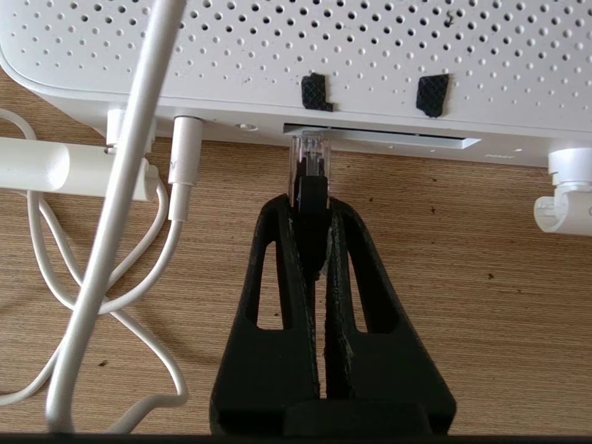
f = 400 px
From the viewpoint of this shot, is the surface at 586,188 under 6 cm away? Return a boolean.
False
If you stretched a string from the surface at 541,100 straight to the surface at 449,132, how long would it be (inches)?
1.0 in
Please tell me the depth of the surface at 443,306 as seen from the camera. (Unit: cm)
14.2 cm
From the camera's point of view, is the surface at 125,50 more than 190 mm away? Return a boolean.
False
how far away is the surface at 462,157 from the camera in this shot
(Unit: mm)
141 mm
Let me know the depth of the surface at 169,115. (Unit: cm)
11.4 cm
